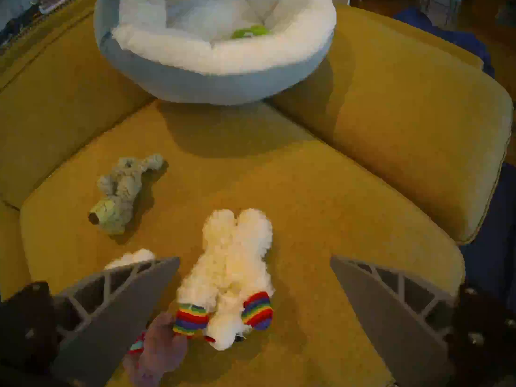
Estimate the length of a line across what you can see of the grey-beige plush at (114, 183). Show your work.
True size ~ 5.8 cm
Endpoints: (101, 175), (137, 197)
Size in pixels = sqrt((137 - 101)**2 + (197 - 175)**2) = 42 px
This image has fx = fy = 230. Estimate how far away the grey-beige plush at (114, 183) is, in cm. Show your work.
Distance = focal length * true size / size in pixels = 230 * 5.8 / 42 = 31.8 cm
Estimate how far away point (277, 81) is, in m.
0.343
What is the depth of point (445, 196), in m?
0.338
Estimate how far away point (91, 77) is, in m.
0.442
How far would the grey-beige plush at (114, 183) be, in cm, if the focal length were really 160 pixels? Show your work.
Distance = focal length * true size / size in pixels = 160 * 5.8 / 42 = 22.1 cm
